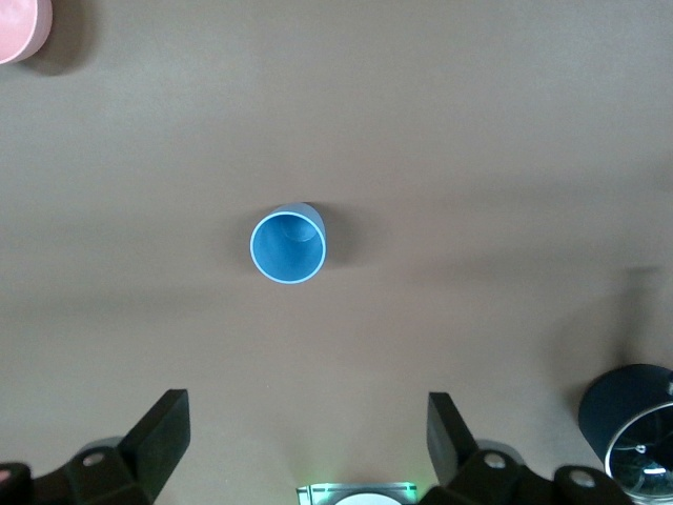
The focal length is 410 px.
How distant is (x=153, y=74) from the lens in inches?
18.29

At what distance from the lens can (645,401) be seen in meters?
0.503

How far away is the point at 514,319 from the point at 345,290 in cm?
23.3

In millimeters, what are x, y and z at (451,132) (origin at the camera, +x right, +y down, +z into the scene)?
(131, -142, 474)

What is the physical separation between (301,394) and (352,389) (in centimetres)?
7.7

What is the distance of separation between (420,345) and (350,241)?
0.180m

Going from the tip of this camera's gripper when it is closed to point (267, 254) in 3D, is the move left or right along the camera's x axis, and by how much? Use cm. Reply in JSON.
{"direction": "left", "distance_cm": 6.9}

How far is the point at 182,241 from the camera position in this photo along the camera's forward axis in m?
0.530

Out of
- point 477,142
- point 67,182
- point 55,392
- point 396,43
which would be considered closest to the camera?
point 396,43

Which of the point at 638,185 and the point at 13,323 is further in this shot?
the point at 13,323

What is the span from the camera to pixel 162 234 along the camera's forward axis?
52.8cm

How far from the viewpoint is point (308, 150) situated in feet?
1.597

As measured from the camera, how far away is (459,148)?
479 millimetres

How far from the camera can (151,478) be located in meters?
0.120

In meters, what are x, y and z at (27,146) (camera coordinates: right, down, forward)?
(-0.384, -0.133, 0.497)

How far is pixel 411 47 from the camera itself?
446 mm

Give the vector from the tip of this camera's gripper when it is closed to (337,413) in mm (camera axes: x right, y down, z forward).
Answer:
(8, 182, 450)

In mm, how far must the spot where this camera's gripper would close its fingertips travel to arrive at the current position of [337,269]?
374

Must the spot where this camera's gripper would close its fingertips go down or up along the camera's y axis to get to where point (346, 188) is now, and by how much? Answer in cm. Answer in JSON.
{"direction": "up", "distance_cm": 14.0}

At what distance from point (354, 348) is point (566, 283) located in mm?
295

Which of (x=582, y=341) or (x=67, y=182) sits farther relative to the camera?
(x=582, y=341)

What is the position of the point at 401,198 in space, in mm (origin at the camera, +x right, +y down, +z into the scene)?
(76, -69, 502)

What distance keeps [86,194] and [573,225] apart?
0.616 m

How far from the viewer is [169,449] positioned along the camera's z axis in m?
0.133

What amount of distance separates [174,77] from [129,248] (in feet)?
0.744

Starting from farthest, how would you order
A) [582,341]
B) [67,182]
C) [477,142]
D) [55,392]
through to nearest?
[55,392], [582,341], [67,182], [477,142]

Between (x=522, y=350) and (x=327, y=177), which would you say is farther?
(x=522, y=350)
